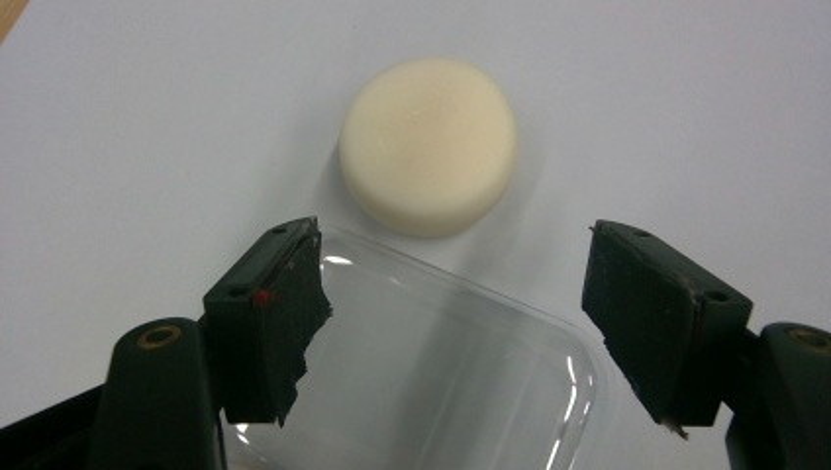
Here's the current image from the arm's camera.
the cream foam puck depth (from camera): 15 centimeters
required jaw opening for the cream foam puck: 6 centimeters
